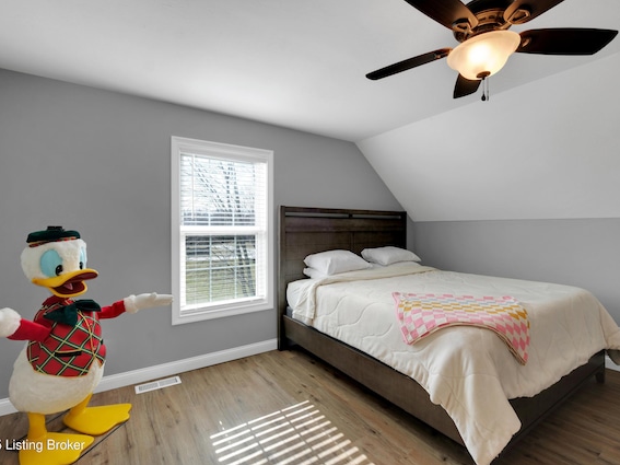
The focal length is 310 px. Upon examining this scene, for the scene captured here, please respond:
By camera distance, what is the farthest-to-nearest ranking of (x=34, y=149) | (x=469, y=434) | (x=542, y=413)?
(x=34, y=149) → (x=542, y=413) → (x=469, y=434)

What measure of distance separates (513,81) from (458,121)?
0.61 meters

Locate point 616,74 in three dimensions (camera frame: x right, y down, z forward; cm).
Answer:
(200, -103, 203)

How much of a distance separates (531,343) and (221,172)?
2.71 m

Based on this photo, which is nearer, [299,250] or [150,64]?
[150,64]

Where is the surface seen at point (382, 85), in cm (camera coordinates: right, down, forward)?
(55, -112, 237)

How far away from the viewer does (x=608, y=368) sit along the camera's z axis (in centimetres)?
276

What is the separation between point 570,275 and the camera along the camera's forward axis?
3.00m

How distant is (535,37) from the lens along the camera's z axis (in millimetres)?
1342

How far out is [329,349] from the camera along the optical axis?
2544mm

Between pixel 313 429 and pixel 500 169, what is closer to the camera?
pixel 313 429

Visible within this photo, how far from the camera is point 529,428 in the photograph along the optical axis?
1744 millimetres

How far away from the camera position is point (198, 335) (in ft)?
9.20

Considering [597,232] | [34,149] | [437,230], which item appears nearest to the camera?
[34,149]

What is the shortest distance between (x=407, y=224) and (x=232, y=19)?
3.48 meters

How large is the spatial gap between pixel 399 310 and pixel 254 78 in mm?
1891

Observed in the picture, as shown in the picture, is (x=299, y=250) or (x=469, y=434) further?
(x=299, y=250)

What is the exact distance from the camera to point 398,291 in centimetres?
253

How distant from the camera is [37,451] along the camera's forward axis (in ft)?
5.48

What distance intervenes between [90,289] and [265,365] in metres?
1.55

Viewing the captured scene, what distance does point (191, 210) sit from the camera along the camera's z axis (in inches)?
111

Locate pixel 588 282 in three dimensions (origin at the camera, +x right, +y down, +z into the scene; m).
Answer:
(2.59, 0.47, 2.88)

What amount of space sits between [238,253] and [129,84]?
1.65 meters
